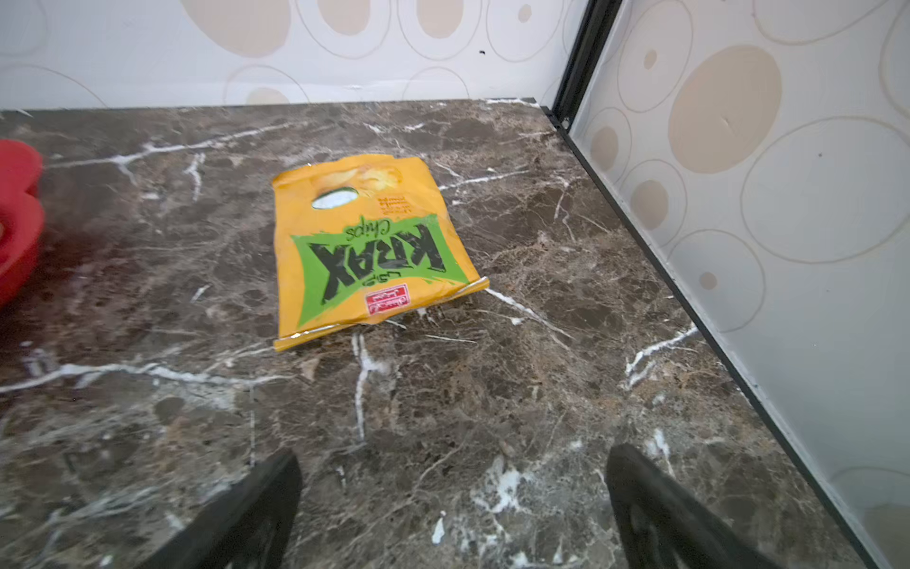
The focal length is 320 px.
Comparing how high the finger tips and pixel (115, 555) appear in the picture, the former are higher.
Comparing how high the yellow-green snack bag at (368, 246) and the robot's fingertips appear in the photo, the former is higher.
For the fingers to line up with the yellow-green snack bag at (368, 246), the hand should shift 7 cm left.
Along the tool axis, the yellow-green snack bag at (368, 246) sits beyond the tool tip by 19 cm.
